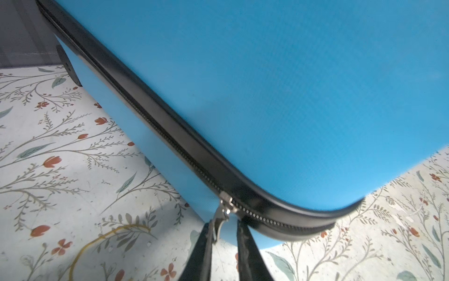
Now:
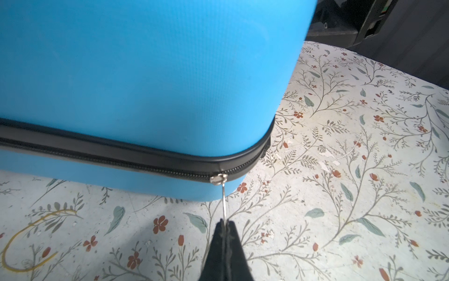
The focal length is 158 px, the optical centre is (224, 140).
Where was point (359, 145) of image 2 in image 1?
[426, 203]
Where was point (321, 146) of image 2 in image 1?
[389, 198]
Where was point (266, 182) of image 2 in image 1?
[345, 229]
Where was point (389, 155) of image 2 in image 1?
out of view
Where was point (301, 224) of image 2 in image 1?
out of view
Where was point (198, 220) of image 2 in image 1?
[283, 263]
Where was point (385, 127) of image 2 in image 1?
[445, 188]
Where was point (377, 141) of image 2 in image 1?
[442, 201]
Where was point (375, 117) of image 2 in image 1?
[432, 176]
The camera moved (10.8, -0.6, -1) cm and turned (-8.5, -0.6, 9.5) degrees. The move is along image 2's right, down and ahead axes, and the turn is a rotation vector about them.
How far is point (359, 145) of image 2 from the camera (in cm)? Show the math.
Match in image 1: (426, 203)
Lens distortion: small
Without the rotation = (426, 203) rotated by (8.5, 0.6, -9.5) degrees = (430, 145)
Shift in x = 430 − 359 = 71 px
Pixels from centre = 430 − 224 = 206 px
Depth = (focal length × move right − pixels from centre × move ahead) / shift = (158 × 10.8 − 206 × (-1)) / 71 = (1706.4 − (-206)) / 71 = 1912.4 / 71 = 26.9 cm
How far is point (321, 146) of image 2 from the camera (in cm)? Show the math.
Match in image 1: (389, 198)
Lens distortion: small
Without the rotation = (389, 198) rotated by (8.5, 0.6, -9.5) degrees = (393, 146)
Shift in x = 393 − 321 = 72 px
Pixels from centre = 393 − 224 = 169 px
Depth = (focal length × move right − pixels from centre × move ahead) / shift = (158 × 10.8 − 169 × (-1)) / 72 = (1706.4 − (-169)) / 72 = 1875.4 / 72 = 26.0 cm
